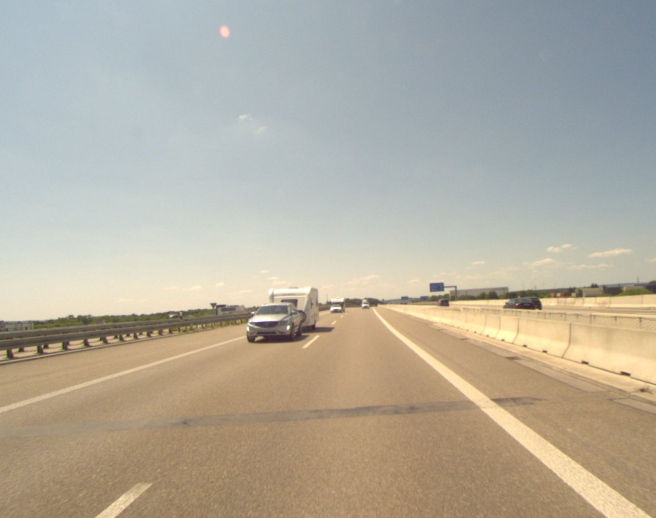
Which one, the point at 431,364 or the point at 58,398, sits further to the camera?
the point at 431,364

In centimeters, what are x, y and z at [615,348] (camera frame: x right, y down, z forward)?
(520, 162, 781)

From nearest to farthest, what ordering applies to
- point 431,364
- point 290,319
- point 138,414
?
1. point 138,414
2. point 431,364
3. point 290,319

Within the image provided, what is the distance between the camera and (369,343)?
1792cm

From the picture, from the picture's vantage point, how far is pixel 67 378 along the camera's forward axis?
11.5 meters

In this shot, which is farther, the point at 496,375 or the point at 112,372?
the point at 112,372

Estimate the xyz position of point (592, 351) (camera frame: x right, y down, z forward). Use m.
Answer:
(5.25, 1.82, 8.57)

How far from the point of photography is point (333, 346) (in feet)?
54.6

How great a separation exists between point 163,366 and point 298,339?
8.57 meters

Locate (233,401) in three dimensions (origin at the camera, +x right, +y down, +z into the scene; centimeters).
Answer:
(-160, 247, 781)

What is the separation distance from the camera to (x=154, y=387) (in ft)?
31.5

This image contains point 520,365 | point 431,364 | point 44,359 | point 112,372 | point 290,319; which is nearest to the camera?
point 520,365

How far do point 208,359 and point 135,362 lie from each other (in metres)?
2.21

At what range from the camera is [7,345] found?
1478cm

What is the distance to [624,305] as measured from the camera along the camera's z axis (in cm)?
4307

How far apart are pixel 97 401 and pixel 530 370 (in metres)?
8.75

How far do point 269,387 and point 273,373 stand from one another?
1.91m

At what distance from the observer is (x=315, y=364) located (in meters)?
12.2

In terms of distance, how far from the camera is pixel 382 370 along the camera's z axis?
1080cm

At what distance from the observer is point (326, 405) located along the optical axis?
24.1 ft

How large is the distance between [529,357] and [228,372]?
7.54 m

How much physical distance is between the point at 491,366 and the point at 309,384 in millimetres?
4580

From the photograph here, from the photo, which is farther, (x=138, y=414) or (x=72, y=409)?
(x=72, y=409)
